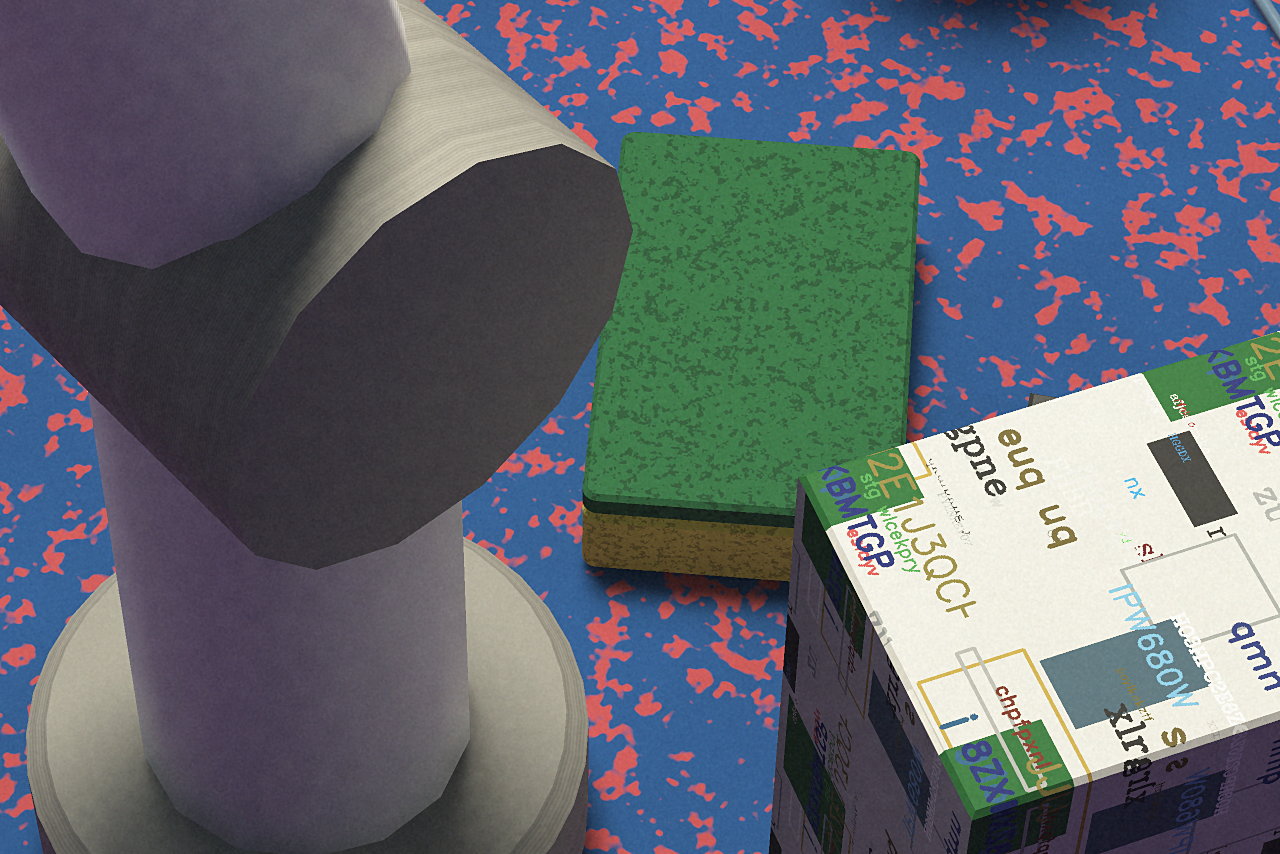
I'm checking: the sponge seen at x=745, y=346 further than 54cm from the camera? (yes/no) Yes
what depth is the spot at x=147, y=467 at 62.0cm
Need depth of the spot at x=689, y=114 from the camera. 85.3cm
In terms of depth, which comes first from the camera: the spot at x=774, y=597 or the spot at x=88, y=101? The spot at x=88, y=101
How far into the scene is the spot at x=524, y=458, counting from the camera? 79.7cm
